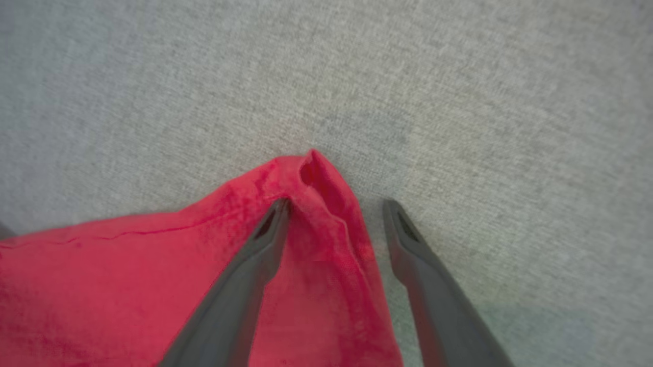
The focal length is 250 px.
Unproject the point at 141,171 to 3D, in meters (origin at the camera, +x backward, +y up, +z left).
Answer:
(-0.107, 0.005, 0.079)

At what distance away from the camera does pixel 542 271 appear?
3.48 inches

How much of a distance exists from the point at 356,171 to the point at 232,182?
0.161ft

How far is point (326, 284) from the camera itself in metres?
0.102

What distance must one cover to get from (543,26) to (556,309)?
0.328 feet

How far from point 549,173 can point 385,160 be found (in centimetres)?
5.5

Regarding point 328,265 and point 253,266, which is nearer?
point 253,266

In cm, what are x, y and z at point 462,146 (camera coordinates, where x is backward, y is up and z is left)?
(-8.6, 1.2, -4.7)

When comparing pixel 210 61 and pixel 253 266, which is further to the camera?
pixel 210 61

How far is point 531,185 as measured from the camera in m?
0.084

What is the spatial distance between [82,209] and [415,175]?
6.02 inches

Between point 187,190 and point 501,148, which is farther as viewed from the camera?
point 187,190

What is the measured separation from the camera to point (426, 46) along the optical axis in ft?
0.271

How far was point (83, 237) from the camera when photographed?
0.117 metres

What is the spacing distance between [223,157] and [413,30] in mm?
82

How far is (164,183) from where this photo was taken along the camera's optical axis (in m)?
0.106

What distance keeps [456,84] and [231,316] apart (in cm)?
9.6

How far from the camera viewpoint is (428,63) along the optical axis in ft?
0.273

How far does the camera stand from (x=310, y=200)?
9.5 centimetres

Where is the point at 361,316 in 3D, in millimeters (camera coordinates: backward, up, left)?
(-101, -55, -15)

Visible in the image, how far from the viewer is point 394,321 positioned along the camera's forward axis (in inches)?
3.99
